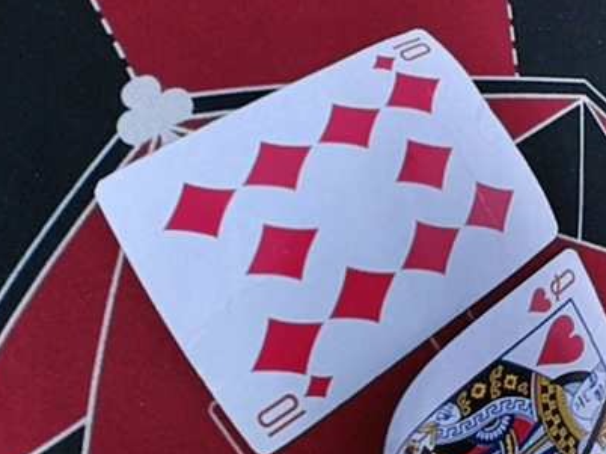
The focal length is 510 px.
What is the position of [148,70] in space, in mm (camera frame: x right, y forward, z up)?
(-34, 104, 34)

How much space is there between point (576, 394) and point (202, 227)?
3.56 inches

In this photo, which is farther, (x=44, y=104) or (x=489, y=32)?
(x=489, y=32)

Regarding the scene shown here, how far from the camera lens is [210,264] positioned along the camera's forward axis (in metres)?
0.09

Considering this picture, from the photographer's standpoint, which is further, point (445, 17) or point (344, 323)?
point (445, 17)

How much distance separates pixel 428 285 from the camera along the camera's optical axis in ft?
0.33

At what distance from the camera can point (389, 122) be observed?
10.7cm

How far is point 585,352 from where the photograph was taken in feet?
0.34

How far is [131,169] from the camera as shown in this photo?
3.81 inches

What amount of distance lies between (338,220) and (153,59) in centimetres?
5.3

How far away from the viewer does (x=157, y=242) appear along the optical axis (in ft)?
0.31

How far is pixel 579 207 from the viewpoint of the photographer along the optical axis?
0.12 metres

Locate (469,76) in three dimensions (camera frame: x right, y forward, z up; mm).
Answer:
(40, 117, 37)

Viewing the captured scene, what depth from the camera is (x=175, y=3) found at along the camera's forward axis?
0.357 feet

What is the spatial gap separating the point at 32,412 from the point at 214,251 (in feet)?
0.16

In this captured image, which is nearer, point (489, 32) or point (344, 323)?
point (344, 323)

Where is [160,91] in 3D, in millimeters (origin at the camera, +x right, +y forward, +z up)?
(-31, 104, 29)

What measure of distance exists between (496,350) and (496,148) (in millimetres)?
46

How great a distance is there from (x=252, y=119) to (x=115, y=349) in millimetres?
53

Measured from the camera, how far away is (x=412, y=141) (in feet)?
0.35
